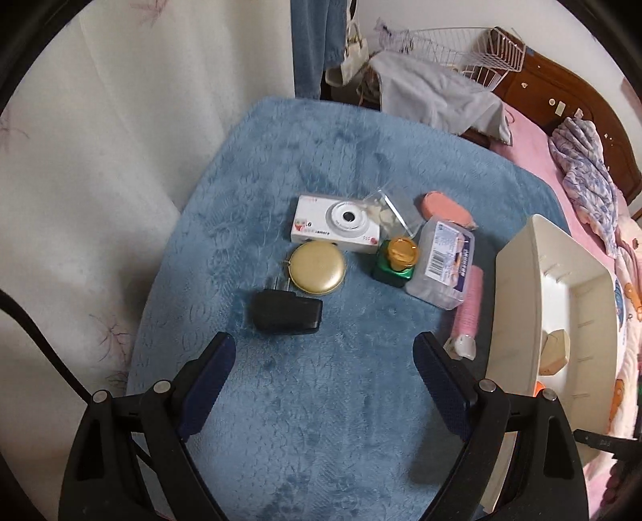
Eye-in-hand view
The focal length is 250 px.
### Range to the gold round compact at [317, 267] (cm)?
Around 23.6cm.

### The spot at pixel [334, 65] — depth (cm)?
Depth: 51.7cm.

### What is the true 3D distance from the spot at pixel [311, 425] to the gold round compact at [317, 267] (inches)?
I'd say 5.9in.

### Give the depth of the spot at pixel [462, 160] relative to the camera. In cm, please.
About 34.0cm from the camera.

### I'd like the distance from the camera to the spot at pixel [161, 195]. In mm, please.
It's about 235mm away.

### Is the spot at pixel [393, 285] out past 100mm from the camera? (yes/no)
yes

